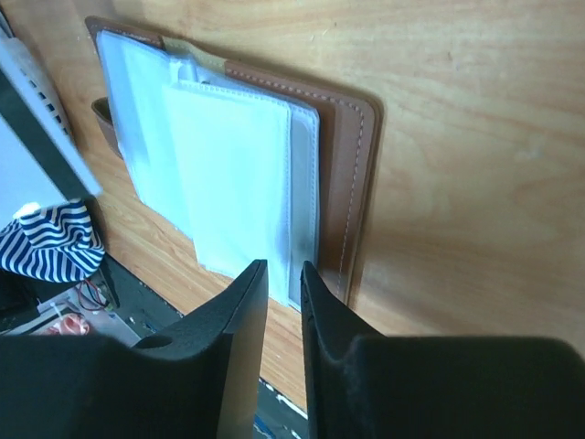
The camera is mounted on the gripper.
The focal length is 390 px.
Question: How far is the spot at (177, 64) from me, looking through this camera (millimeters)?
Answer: The spot at (177, 64) sits about 147 mm away.

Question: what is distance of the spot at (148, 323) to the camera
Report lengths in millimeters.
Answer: It's about 415 mm away.

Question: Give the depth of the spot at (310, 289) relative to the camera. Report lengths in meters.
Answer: It's 0.109 m away.

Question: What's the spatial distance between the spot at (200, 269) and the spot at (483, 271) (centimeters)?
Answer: Around 18.5 cm, point to point.

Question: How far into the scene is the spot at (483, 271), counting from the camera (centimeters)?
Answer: Looks like 10.7 cm.

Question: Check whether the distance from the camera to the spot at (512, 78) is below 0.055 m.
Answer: No.

